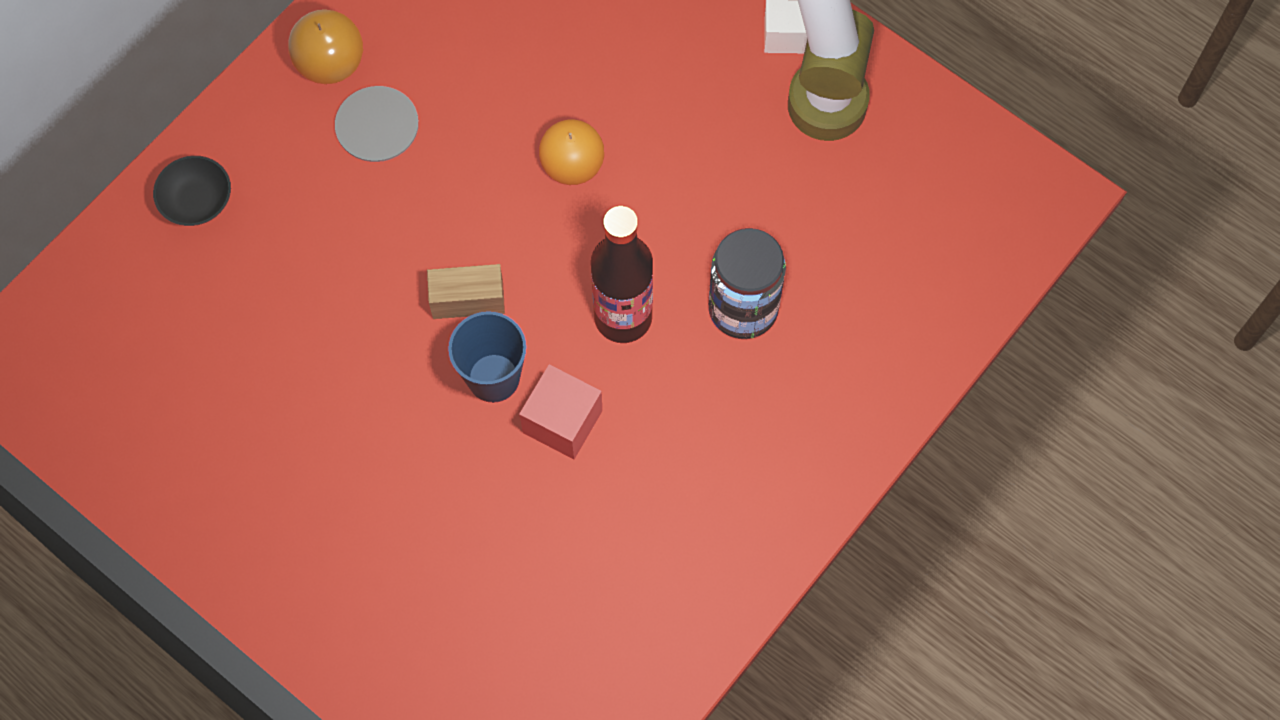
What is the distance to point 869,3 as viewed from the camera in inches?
113.34

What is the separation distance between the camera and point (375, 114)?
2.065 metres

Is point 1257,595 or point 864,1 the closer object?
point 1257,595

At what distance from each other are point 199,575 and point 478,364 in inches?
13.54

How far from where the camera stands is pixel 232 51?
2672mm

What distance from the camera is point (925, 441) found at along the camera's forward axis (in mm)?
1940

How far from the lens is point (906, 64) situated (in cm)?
209.0

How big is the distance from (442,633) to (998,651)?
943mm

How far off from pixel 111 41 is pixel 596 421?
897 mm

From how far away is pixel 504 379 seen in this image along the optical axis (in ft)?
6.140

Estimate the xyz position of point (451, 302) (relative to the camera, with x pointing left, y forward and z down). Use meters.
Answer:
(0.189, 1.948, -0.058)

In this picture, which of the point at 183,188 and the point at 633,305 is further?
the point at 183,188

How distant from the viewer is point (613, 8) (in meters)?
2.115

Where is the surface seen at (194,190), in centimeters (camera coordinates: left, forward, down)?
(46.7, 203.4, -17.8)

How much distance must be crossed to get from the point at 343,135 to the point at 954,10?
116.4 cm

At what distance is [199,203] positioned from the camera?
202.9cm

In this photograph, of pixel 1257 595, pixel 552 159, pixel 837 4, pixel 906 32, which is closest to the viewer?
pixel 837 4

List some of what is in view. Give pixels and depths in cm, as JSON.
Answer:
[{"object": "cup", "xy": [489, 355], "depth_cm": 196.8}, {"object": "block", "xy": [465, 291], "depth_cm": 194.8}]
